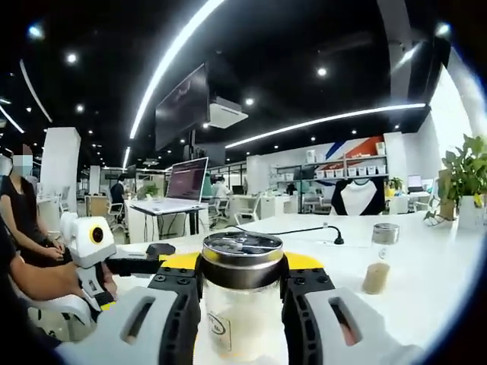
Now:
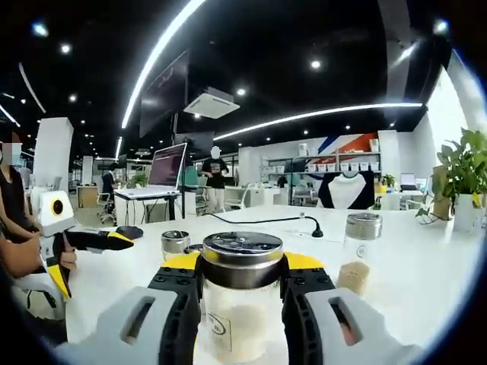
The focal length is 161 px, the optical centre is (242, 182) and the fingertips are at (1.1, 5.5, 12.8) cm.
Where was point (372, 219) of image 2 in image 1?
[393, 228]
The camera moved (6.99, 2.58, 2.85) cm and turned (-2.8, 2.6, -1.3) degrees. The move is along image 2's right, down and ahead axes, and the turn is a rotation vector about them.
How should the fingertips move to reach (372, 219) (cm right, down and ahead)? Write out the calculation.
Match in image 1: (393, 228)
Lens distortion: too large to triangulate
Estimated depth ~ 14.3 cm
Right of the camera ~ 15.8 cm
Down from the camera ~ 4.5 cm
Offset = (right, down, depth) - fingertips = (15.8, 4.5, 14.3) - (1.1, 5.5, 12.8) = (14.7, -1.0, 1.5) cm
Between the fingers? no
